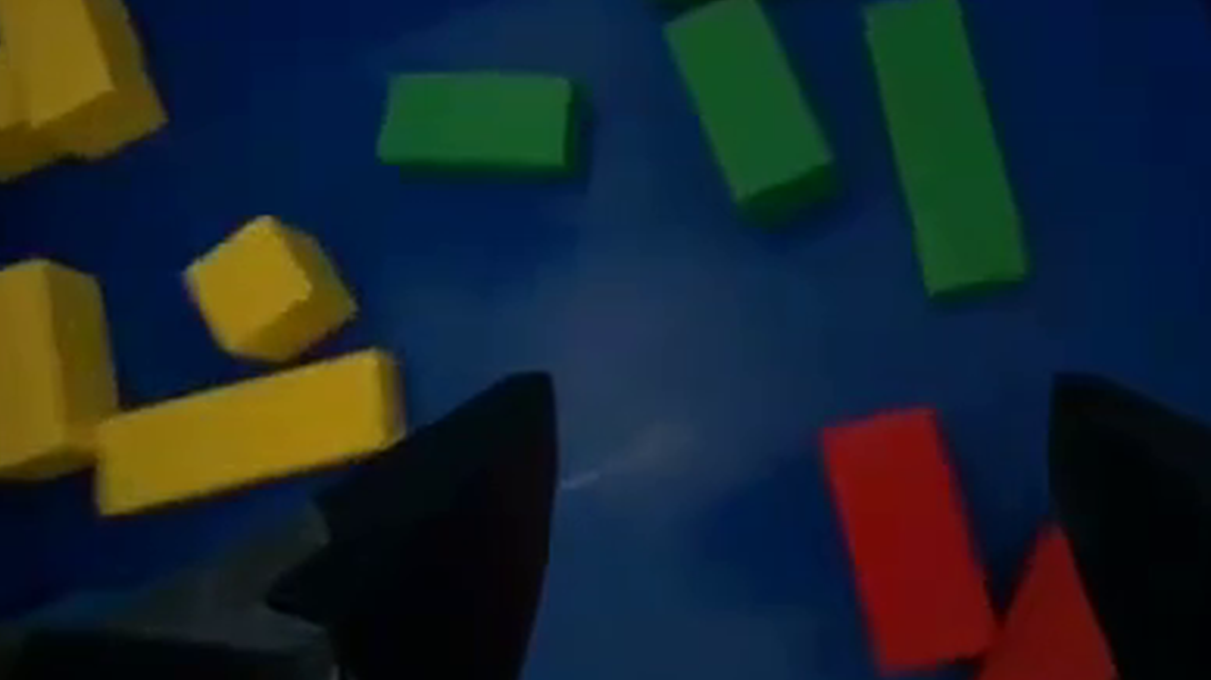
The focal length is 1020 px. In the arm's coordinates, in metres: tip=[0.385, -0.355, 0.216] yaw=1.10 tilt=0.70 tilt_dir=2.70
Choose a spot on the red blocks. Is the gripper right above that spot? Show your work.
Red blocks: pixel (903, 534)
Spot straight below the gripper: (758, 517)
Error right in the image ≈ 0.036 m
Error up in the image ≈ -0.006 m
Image right, in the arm's axes = (cos(yaw), sin(yaw)) = (cos(1.10), sin(1.10)) = (0.454, 0.891)
Image up, in the arm's axes = (-sin(yaw), cos(yaw)) = (-0.891, 0.454)
Move = error right × image right + error up × image up = 0.036 × (0.454, 0.891) + (-0.006) × (-0.891, 0.454) = (0.022, 0.029) m
Target = tip + move = (0.385, -0.355) + (0.022, 0.029) = (0.407, -0.326) m
Distance to move = √(0.022² + 0.029²) = 0.036 m
Lined up (within 0.02 m)? 0.036 ≥ 0.02, so no
